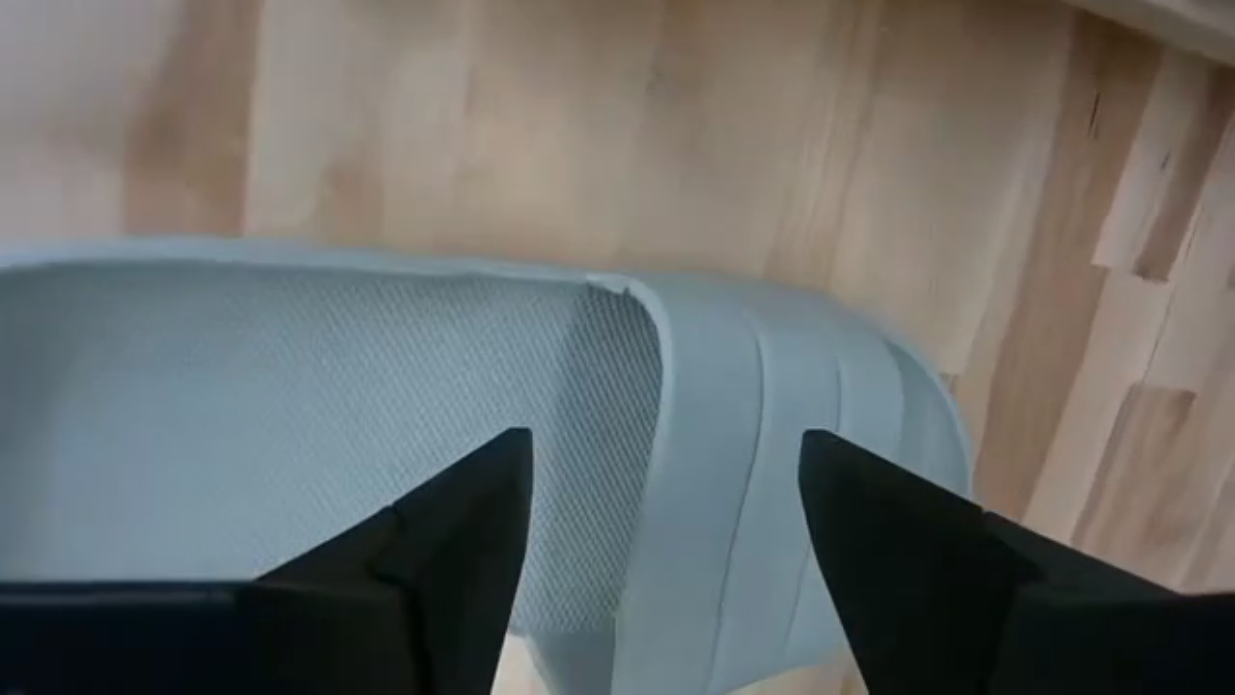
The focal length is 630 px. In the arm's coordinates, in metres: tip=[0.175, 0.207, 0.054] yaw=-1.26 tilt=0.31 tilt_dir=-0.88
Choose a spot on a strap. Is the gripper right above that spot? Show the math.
Strap: at (743, 444)
Where the gripper would land: (654, 434)
Error right in the image ≈ 0.019 m
Error up in the image ≈ -0.005 m
Image right, in the arm's axes = (cos(yaw), sin(yaw)) = (cos(-1.26), sin(-1.26)) = (0.306, -0.952)
Image up, in the arm's axes = (-sin(yaw), cos(yaw)) = (0.952, 0.306)
Move = error right × image right + error up × image up = 0.019 × (0.306, -0.952) + (-0.005) × (0.952, 0.306) = (0.001, -0.020) m
Target = tip + move = (0.175, 0.207) + (0.001, -0.020) = (0.176, 0.187) m
Distance to move = √(0.001² + (-0.020)²) = 0.02002 m
Lined up (within 0.02 m)? 0.02002 ≥ 0.02, so no
